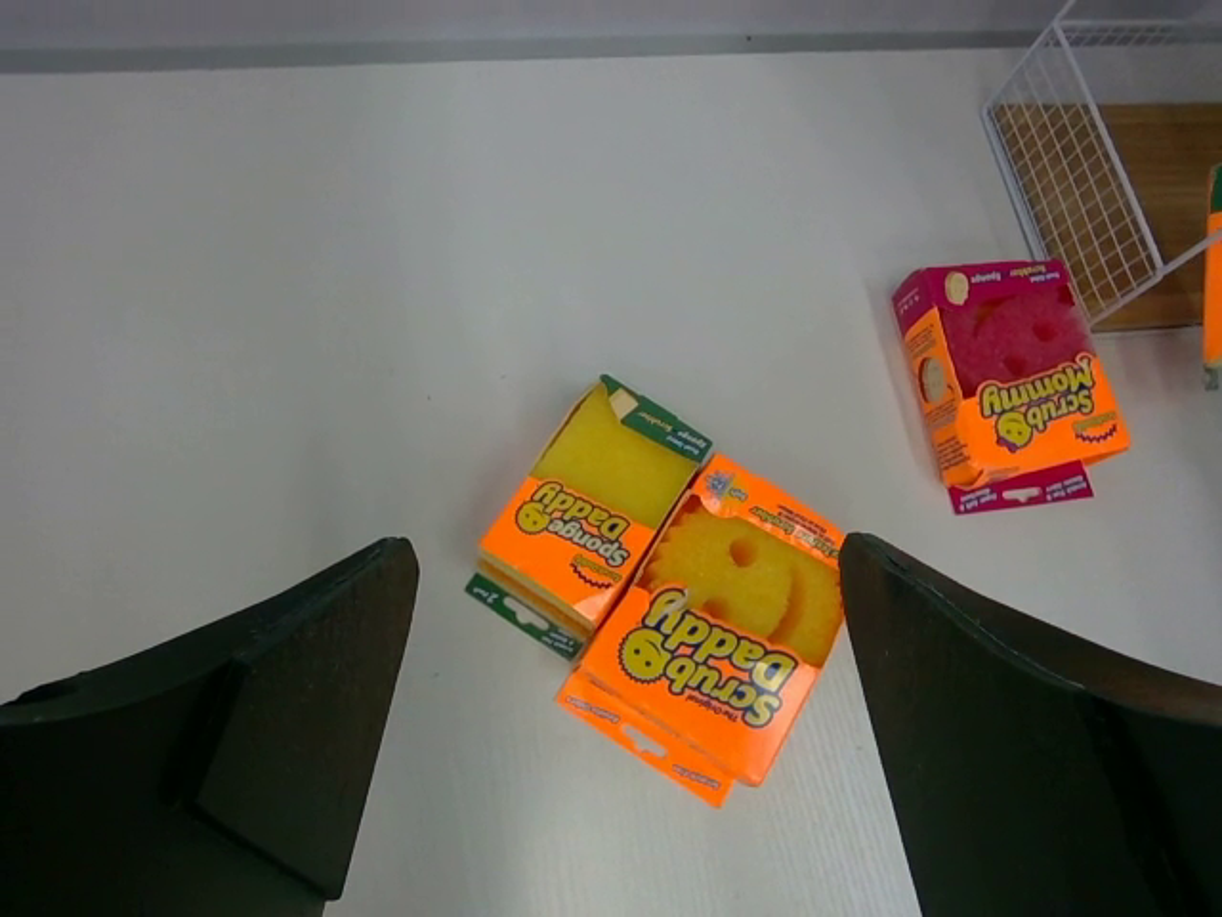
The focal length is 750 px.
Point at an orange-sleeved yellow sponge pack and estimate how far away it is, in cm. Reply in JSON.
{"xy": [566, 545], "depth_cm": 36.4}
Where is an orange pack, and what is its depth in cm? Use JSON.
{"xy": [701, 667], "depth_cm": 36.3}
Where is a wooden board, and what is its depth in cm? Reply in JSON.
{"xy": [1169, 144], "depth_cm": 57.4}
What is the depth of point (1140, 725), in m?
0.06
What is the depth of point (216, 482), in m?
0.40
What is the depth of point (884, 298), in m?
0.50
